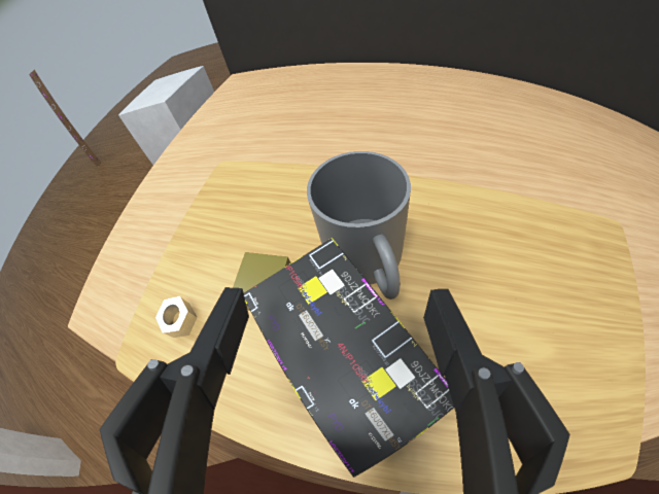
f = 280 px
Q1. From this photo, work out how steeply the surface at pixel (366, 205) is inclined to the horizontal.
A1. About 90 deg

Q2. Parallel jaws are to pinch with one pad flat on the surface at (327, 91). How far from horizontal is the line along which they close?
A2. About 90 deg

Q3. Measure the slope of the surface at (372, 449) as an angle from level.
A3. About 0 deg

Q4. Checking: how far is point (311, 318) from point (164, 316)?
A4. About 20.0 centimetres

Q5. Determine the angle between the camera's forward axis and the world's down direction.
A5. About 32 deg

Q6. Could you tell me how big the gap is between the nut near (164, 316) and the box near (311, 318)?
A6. About 10.1 centimetres

